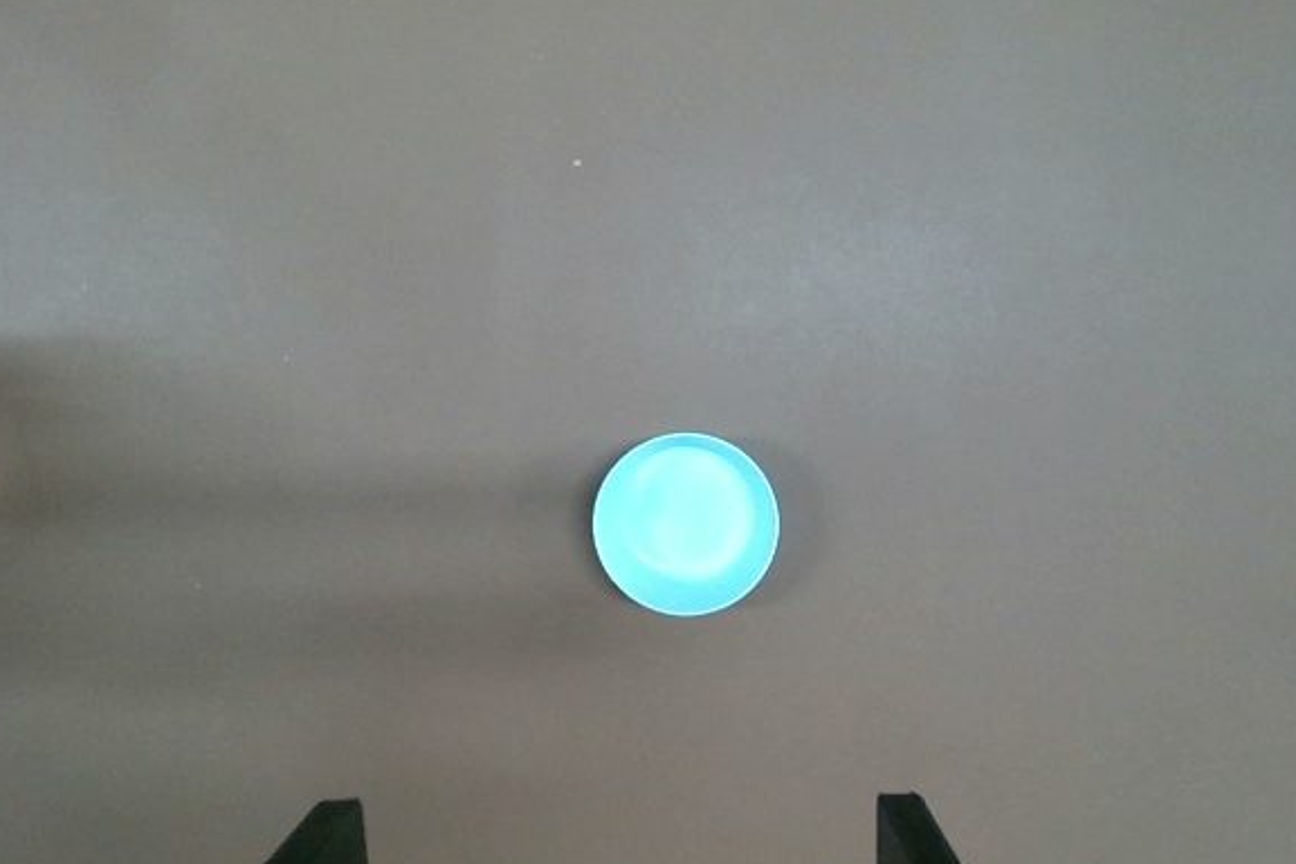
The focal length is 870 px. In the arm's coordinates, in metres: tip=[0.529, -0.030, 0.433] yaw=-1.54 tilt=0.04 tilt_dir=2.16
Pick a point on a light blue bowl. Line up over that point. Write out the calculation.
Light blue bowl: at (686, 508)
Where the gripper would land: (679, 495)
Error right in the picture ≈ 0.005 m
Error up in the picture ≈ -0.009 m
Picture right, in the arm's axes = (cos(yaw), sin(yaw)) = (cos(-1.54), sin(-1.54)) = (0.031, -1.000)
Picture up, in the arm's axes = (-sin(yaw), cos(yaw)) = (1.000, 0.031)
Move = error right · picture right + error up · picture up = 0.005 · (0.031, -1.000) + (-0.009) · (1.000, 0.031) = (-0.009, -0.005) m
Target = tip + move = (0.529, -0.030) + (-0.009, -0.005) = (0.520, -0.035) m
Distance to move = √((-0.009)² + (-0.005)²) = 0.010 m
Already lined up (within 0.02 m)? 0.010 < 0.02, so yes
